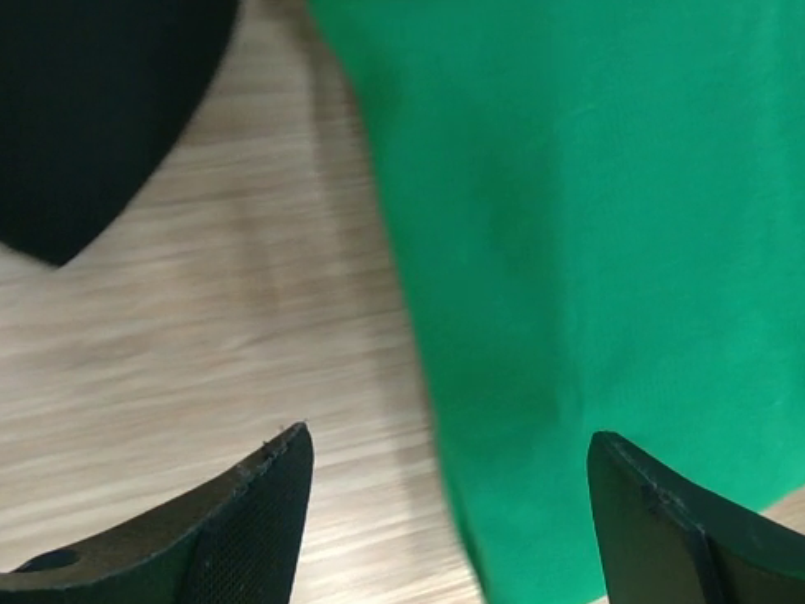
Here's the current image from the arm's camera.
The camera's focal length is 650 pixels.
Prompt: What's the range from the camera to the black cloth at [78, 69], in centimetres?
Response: 12.3 cm

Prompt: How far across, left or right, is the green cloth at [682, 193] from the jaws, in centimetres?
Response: right: 6.3 cm

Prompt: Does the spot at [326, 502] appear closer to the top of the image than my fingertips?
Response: no

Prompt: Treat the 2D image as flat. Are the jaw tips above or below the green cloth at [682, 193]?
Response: below

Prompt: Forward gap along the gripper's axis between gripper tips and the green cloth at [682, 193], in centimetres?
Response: 6.8 cm

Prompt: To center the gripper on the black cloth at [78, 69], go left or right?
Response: left

